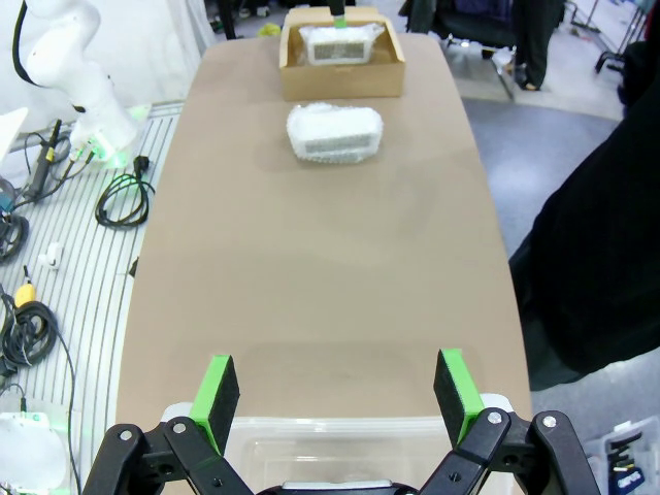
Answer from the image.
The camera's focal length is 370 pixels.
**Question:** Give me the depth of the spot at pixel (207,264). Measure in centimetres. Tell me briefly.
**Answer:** Close to 56.5 cm.

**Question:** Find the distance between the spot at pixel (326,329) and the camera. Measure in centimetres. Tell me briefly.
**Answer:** About 51.4 cm from the camera.

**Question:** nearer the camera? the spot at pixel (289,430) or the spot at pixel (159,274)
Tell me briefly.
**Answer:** The spot at pixel (289,430), I think.

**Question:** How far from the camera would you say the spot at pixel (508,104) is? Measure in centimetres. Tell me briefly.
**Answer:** Looks like 201.6 cm.

